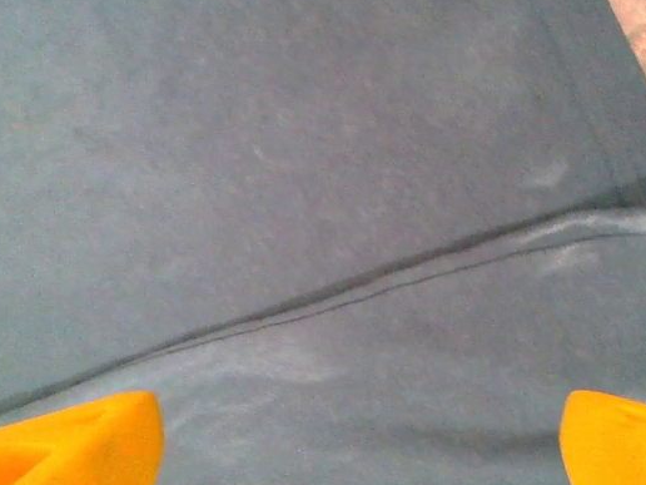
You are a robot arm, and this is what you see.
checking depth order, the point at [585, 75] or the point at [515, 342] nearer the camera? Answer: point at [585, 75]
The point at [493, 68] — depth (centimeters)? Number only. Answer: 14.9
Would you say the point at [610, 57] sits under 20 centimetres away from the camera? Return a boolean. Answer: True
Depth to the point at [247, 361], please. Give it in centimeters. Number only. Answer: 20.8
Estimate the distance between the camera and the point at [526, 219]. Give it in centimeters. Number only. Answer: 15.6
Please tell me the depth of the point at [436, 140] as seen from the camera. Give it in centimeters. Number only. Answer: 16.0
Estimate the true distance between the point at [610, 57] and the point at [515, 342]. Give it in centimeters. Number only. Answer: 9.6
